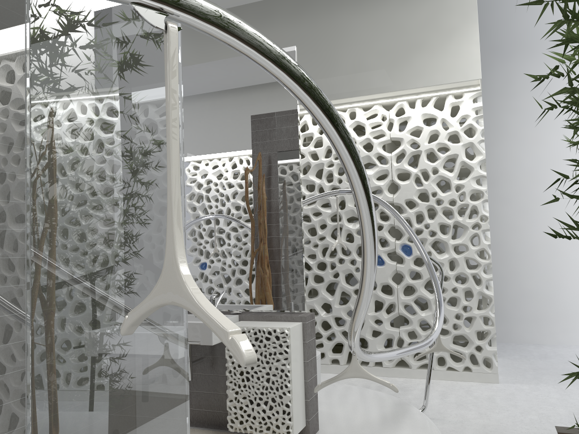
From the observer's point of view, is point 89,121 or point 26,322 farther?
point 89,121

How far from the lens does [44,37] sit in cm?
150

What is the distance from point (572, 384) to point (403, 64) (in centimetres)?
372

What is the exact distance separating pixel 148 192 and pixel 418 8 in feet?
14.5

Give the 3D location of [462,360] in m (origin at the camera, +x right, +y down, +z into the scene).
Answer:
(1.86, 1.54, 5.40)

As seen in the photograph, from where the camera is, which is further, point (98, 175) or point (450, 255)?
point (450, 255)

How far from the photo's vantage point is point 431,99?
5.64m

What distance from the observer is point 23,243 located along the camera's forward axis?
1.42 metres

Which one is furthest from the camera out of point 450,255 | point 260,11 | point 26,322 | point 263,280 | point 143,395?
point 260,11

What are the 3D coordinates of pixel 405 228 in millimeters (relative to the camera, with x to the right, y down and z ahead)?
(1068, 106, 4607)

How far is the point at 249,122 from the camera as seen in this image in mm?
3883

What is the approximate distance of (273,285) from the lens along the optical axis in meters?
3.75

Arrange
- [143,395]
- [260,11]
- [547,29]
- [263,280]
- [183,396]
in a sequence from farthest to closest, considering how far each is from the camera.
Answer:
1. [547,29]
2. [260,11]
3. [263,280]
4. [183,396]
5. [143,395]

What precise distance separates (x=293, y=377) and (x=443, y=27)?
3.89m

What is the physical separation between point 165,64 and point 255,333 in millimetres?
2989

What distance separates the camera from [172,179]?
85 centimetres

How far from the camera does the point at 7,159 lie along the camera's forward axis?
146cm

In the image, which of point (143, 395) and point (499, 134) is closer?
point (143, 395)

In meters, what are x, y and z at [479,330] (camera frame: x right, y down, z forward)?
(2.01, 1.20, 5.32)

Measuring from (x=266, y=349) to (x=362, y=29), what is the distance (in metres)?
3.78

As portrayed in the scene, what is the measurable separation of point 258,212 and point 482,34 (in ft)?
18.4

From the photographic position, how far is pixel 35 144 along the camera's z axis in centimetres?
145

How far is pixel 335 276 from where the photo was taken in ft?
23.2
